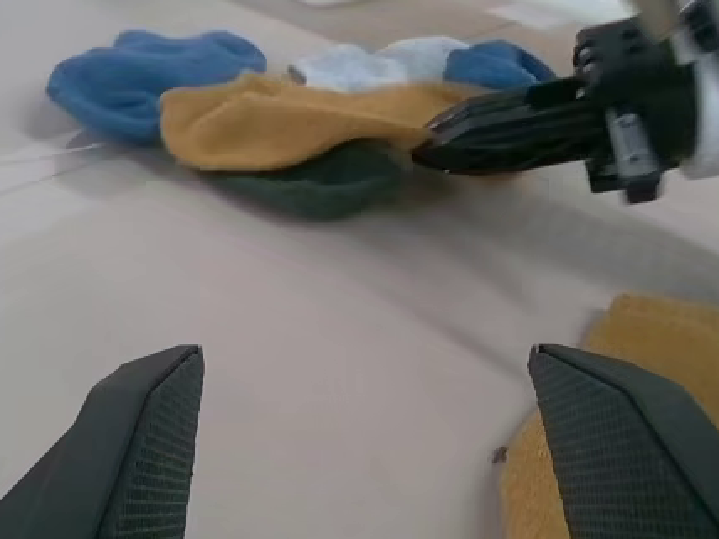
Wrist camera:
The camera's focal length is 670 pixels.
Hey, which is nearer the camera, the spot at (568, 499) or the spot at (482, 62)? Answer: The spot at (568, 499).
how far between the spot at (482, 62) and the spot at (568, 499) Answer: 31.9 centimeters.
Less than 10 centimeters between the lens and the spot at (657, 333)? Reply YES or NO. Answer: NO.
